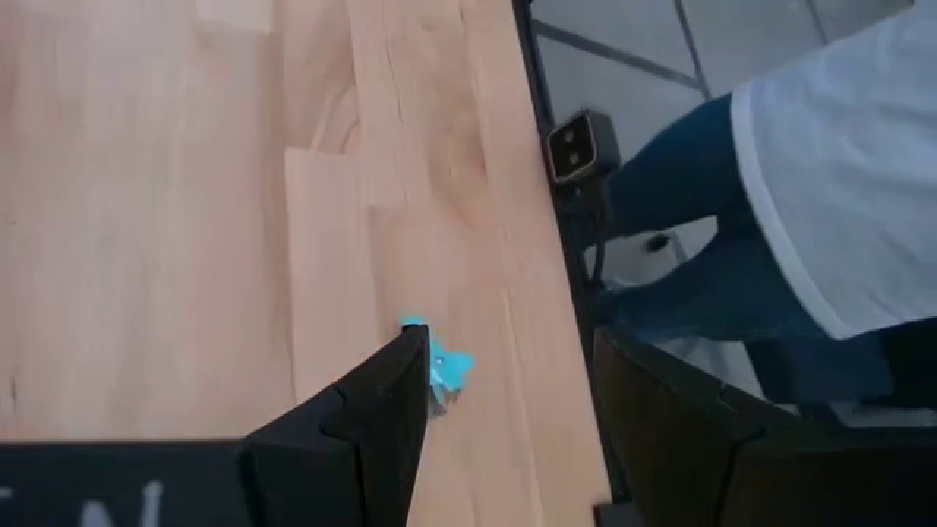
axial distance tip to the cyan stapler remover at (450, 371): 12.4 centimetres
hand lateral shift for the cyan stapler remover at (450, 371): left by 2.3 centimetres
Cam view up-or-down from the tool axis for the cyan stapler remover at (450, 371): down
